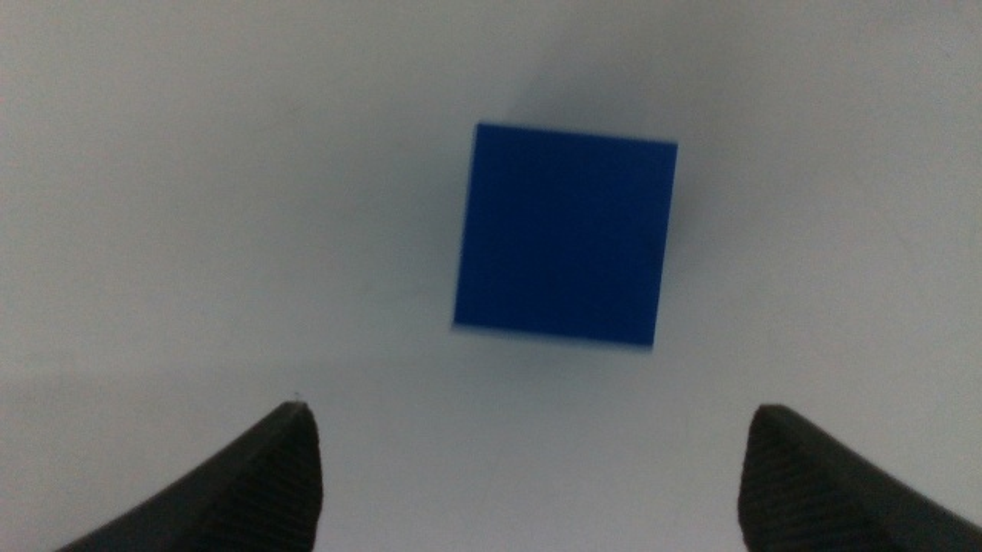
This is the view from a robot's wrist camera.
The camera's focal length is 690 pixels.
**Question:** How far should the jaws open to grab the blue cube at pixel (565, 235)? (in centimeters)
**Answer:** The physical width of the blue cube at pixel (565, 235) comes out to 5 centimeters.

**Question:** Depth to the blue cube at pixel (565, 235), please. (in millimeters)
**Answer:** The z-distance from the camera to the blue cube at pixel (565, 235) is 166 millimeters.

